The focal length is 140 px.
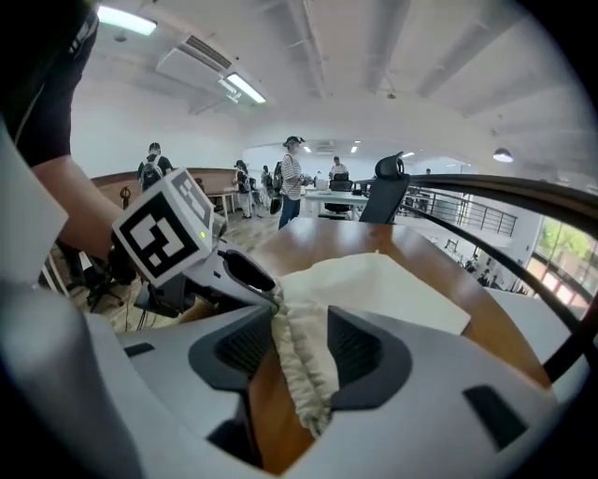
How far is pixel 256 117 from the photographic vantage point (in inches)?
132.70

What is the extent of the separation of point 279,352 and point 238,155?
498.2cm

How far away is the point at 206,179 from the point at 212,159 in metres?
0.580

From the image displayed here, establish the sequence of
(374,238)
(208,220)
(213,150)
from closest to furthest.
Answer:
1. (208,220)
2. (374,238)
3. (213,150)

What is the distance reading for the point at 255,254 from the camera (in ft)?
1.270

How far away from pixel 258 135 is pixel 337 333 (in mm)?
4975

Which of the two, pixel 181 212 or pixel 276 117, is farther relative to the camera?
pixel 276 117

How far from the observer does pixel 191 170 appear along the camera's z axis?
2.560 metres

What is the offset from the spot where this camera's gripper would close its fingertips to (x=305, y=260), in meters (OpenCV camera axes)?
(0.023, 0.008, 0.247)

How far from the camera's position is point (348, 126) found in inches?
120.03

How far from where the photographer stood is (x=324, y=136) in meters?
3.351

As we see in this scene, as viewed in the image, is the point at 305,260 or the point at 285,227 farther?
the point at 285,227

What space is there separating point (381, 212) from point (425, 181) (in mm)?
324

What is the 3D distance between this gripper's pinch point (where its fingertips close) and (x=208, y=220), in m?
0.105

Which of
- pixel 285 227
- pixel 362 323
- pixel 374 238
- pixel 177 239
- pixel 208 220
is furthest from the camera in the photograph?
pixel 285 227

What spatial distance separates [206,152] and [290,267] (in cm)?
402.6

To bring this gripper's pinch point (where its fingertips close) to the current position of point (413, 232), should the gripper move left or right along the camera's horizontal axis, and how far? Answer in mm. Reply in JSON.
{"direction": "right", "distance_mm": 529}

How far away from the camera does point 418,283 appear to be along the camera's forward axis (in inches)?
9.25

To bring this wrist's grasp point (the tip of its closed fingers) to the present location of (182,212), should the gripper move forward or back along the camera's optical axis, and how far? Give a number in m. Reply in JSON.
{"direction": "back", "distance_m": 0.026}

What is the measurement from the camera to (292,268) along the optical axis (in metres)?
0.321

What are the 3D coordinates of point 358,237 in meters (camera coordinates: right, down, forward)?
(0.217, 0.002, 0.491)

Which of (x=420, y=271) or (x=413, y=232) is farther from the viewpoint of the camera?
(x=413, y=232)

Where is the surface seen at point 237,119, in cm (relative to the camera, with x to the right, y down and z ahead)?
(-187.6, -361.0, 340.1)

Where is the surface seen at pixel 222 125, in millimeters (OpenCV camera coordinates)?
(-2086, -3043, 3008)

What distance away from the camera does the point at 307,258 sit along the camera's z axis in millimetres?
361

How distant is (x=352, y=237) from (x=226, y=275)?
449 millimetres

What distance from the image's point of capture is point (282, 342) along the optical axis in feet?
0.497
